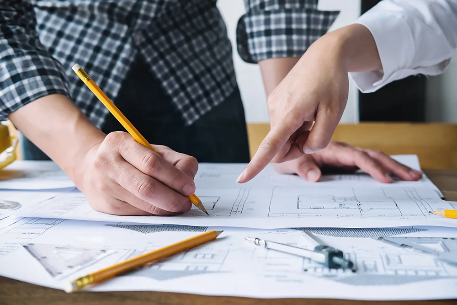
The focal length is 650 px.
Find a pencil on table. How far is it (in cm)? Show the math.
Location: (140, 260)
Edges: (65, 289), (221, 232)
Size in pixels = sqrt((221 - 65)^2 + (289 - 232)^2) = 166 px
Real size ≈ 13.7 cm
Depth = focal length * real size / size in pixels = 650 * 13.7 / 166 = 53.6 cm
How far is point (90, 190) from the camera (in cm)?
67.0
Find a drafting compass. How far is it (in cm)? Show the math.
Location: (313, 254)
Edges: (246, 237), (353, 264)
Size in pixels = sqrt((353 - 246)^2 + (264 - 237)^2) = 110 px
Real size ≈ 9.2 cm
Depth = focal length * real size / size in pixels = 650 * 9.2 / 110 = 54.4 cm
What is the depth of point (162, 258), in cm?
54.7
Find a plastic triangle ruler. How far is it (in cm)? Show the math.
Location: (65, 257)
Edges: (23, 247), (113, 253)
Size in pixels = sqrt((113 - 23)^2 + (253 - 247)^2) = 90 px
Real size ≈ 7.8 cm
Depth = focal length * real size / size in pixels = 650 * 7.8 / 90 = 56.3 cm
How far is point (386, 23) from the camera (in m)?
0.719
